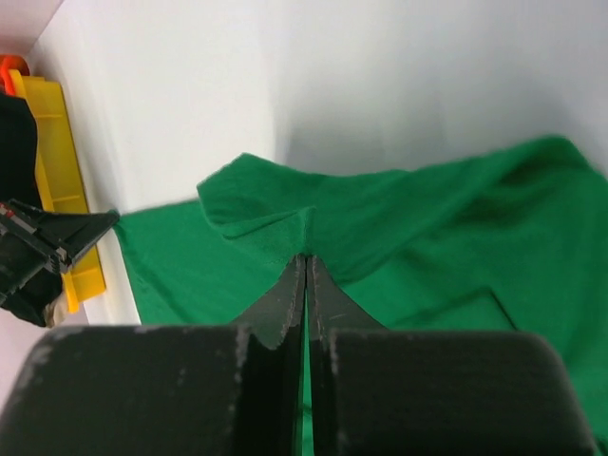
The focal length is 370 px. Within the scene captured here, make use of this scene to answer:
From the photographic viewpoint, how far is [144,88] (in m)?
0.396

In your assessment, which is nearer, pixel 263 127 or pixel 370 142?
pixel 370 142

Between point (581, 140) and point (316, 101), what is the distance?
0.153 metres

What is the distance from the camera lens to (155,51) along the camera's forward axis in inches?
14.34

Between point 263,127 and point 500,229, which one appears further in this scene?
point 263,127

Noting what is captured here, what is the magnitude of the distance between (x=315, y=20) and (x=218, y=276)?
0.254 m

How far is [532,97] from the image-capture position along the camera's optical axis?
170mm

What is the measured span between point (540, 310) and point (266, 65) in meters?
0.236

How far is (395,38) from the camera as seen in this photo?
20.5cm

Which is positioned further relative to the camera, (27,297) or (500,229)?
(27,297)

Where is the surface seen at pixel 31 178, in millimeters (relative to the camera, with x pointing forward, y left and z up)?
(544, 410, 77)

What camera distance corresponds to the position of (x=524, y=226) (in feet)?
0.611

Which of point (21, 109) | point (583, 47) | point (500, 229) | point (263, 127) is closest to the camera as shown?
point (583, 47)

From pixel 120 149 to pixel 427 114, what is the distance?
1.350ft

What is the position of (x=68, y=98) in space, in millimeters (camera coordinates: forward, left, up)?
(549, 358, 197)

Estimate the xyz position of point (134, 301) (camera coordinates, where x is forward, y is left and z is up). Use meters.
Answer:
(0.562, 0.265, -0.109)

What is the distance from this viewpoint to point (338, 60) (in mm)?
232

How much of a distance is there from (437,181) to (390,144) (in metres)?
0.035

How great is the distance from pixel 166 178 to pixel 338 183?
9.42 inches

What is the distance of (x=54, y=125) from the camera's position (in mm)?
552

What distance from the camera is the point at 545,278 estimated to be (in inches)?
7.21

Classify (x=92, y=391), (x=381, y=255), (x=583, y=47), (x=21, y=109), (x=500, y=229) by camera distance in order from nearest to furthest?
(x=92, y=391), (x=583, y=47), (x=500, y=229), (x=381, y=255), (x=21, y=109)

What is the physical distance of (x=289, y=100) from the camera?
0.267m
